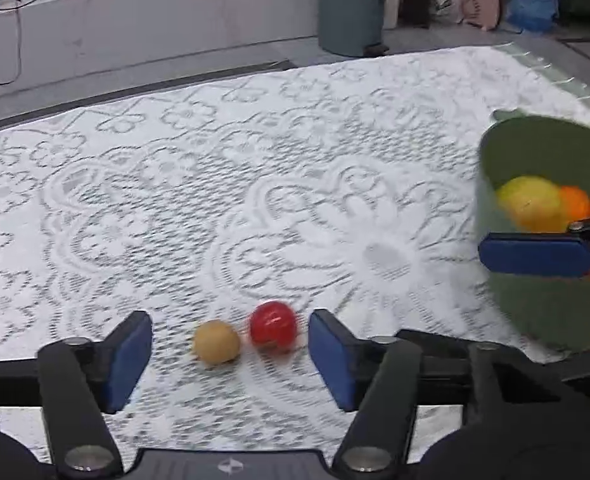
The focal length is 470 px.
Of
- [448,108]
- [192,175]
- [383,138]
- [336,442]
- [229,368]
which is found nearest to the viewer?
[336,442]

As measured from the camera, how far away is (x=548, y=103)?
55.1cm

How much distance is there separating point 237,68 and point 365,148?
1.259 metres

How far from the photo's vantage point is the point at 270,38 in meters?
1.720

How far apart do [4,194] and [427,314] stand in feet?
1.204

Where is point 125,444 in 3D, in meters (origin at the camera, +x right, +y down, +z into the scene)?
(-0.087, 0.111, 0.224)

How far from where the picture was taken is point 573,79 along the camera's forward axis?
0.627m

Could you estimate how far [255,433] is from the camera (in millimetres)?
237

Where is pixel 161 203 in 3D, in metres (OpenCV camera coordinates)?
(-0.107, -0.029, 0.371)

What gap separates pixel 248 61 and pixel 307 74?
1.154m

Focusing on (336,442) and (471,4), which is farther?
(471,4)

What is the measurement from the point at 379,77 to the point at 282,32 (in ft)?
4.315

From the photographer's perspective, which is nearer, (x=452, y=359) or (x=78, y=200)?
(x=452, y=359)

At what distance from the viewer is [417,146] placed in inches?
17.66

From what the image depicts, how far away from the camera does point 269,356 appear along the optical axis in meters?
0.273

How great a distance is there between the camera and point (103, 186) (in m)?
0.383

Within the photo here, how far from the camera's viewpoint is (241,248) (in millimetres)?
337

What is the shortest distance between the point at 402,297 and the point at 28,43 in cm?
156.2

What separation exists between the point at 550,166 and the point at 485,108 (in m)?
0.196

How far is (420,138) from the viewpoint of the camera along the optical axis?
45.9 centimetres

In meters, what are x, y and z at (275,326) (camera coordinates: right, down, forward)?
(-0.010, 0.048, 0.262)

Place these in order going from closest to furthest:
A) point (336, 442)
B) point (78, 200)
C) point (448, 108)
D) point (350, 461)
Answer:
point (350, 461), point (336, 442), point (78, 200), point (448, 108)

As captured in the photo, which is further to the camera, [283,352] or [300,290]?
[300,290]
